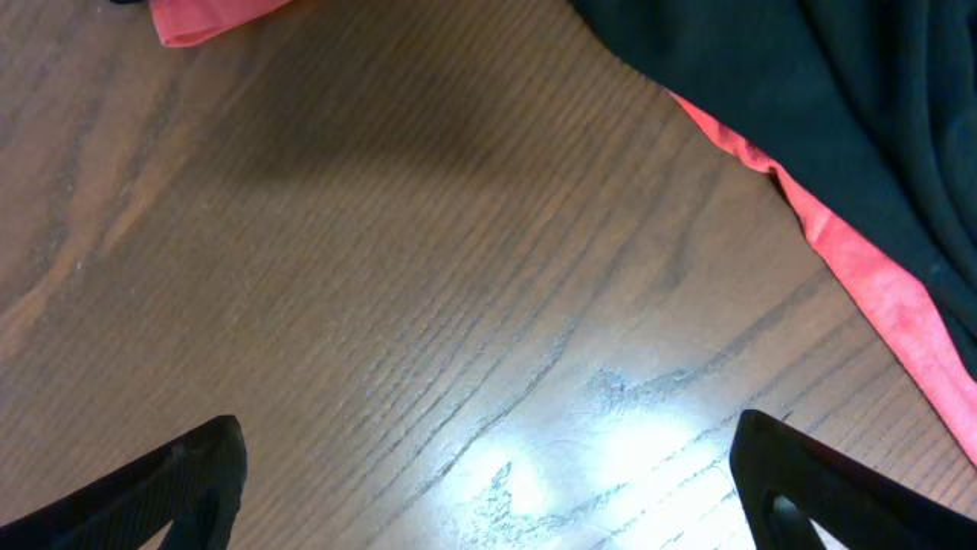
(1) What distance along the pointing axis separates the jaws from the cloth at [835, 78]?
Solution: 0.123 m
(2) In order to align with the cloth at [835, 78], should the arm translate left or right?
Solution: Right
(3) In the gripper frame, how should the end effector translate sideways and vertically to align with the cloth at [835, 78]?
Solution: Right by 0.129 m and up by 0.061 m
